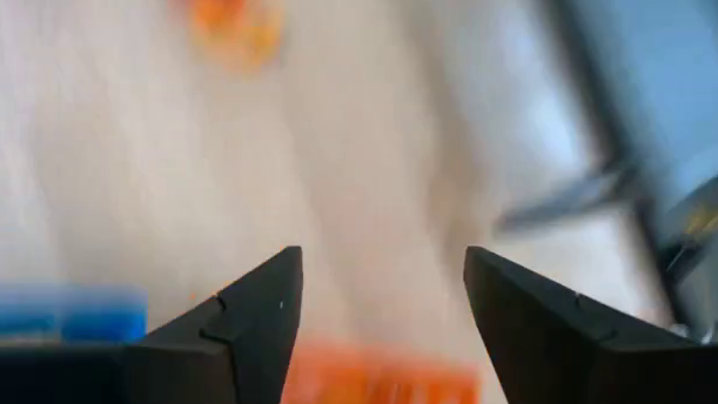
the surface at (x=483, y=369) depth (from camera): 31.2 cm
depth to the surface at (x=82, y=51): 21.9 cm
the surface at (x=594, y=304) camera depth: 7.1 cm
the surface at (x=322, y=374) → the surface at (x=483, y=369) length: 14.4 cm
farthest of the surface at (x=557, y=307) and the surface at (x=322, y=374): the surface at (x=322, y=374)
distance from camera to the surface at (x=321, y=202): 27.3 cm
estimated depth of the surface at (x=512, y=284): 8.0 cm
